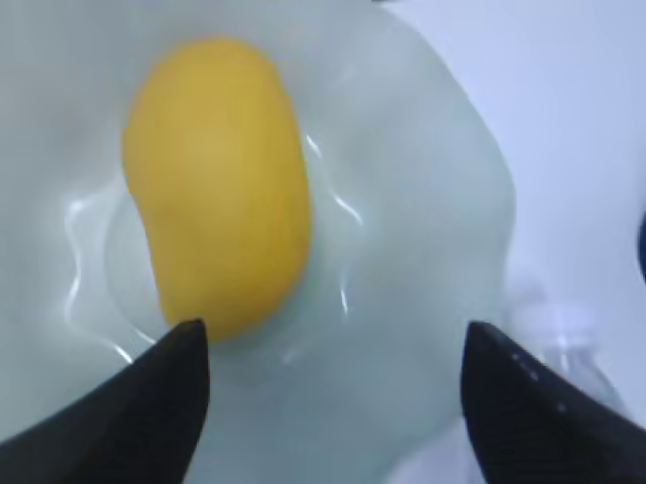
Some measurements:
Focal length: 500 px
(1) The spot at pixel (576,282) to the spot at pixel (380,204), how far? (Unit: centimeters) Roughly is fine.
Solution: 10 centimeters
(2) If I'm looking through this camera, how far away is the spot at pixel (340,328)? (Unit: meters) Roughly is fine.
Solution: 0.21 meters
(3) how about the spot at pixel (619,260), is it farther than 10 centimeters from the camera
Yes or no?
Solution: Yes
